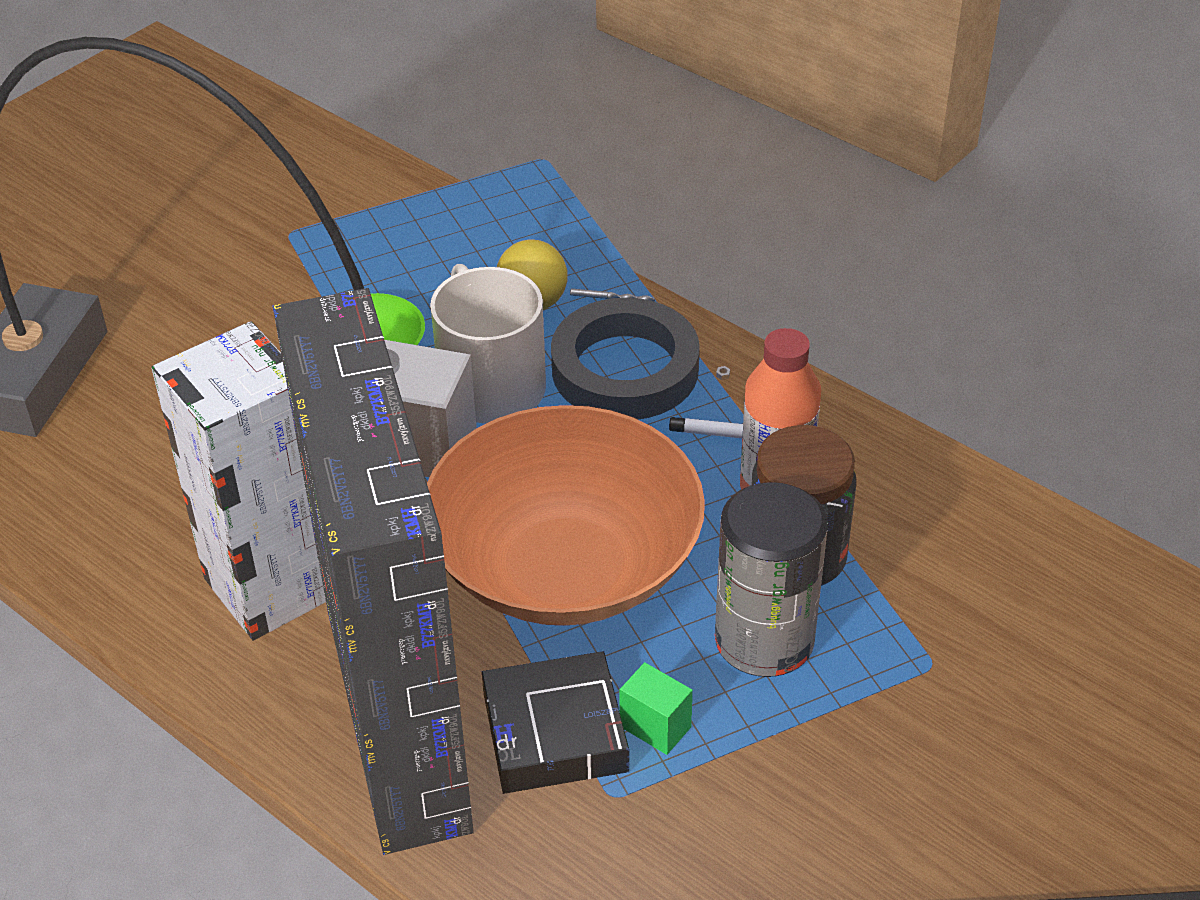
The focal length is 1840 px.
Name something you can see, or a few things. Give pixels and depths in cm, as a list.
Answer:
- block (656, 708): 113.7 cm

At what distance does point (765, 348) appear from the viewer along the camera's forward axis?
1229 millimetres

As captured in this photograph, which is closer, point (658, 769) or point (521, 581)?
point (658, 769)

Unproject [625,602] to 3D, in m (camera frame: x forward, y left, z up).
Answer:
(1.174, -0.016, -0.097)

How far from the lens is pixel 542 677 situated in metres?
1.172

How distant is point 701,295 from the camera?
2.601 metres

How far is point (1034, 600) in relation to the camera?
4.094ft

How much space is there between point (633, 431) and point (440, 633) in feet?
1.122

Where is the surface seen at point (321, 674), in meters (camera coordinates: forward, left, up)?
(1.210, 0.183, -0.147)

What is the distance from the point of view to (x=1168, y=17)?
3093 mm

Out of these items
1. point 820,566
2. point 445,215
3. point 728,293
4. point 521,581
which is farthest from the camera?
point 728,293

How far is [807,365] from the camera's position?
124.2cm

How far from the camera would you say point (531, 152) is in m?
2.845

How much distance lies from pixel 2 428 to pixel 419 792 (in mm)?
496

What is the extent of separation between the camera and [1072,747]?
1.163m

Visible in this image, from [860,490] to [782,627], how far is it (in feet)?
0.632

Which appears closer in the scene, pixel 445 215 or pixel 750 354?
pixel 750 354

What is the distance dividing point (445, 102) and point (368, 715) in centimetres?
205.4
